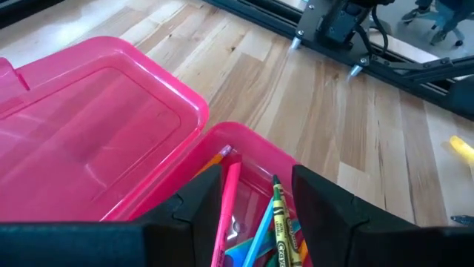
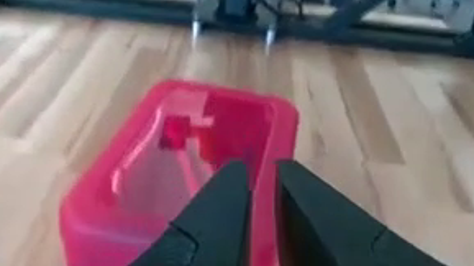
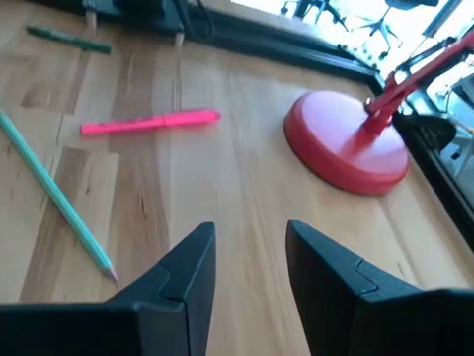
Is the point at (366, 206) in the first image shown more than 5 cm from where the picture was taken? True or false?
true
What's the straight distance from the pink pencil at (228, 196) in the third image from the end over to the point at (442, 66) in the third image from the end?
~38.9 cm
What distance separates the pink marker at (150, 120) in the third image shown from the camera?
~29.5 cm
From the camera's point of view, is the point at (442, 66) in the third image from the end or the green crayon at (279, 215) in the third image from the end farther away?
the point at (442, 66) in the third image from the end
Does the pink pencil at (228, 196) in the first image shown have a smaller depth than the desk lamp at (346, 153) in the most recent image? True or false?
true
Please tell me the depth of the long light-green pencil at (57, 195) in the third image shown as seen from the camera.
~22.4 cm
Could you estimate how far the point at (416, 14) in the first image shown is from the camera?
~302.7 cm
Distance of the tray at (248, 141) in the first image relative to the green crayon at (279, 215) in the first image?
~7.2 cm
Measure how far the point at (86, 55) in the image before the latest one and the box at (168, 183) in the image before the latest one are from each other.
~29.3 cm
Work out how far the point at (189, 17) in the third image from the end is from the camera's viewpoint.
~36.9 cm
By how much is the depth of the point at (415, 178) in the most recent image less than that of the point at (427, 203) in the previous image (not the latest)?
6.2 cm
